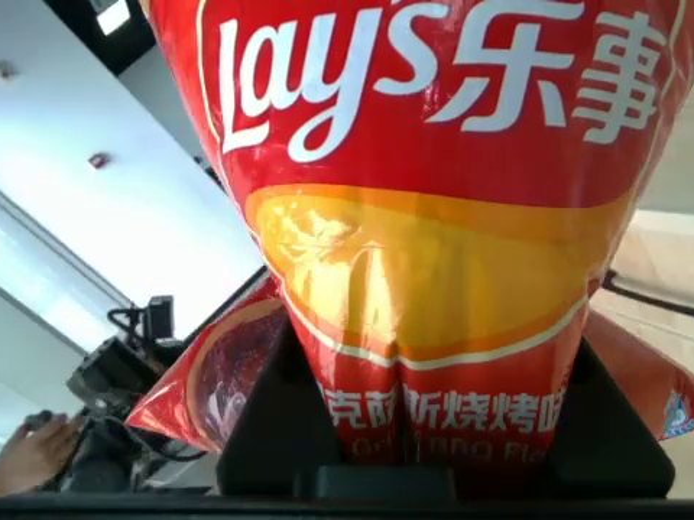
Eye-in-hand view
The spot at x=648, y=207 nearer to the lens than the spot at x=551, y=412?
Nope.
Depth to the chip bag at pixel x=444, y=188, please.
It's about 56mm away.
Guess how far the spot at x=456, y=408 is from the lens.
About 64mm from the camera.
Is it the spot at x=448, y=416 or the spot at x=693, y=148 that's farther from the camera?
The spot at x=693, y=148, I'd say.
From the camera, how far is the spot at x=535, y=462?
It's 67mm away.
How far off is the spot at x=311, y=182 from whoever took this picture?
About 61mm from the camera.
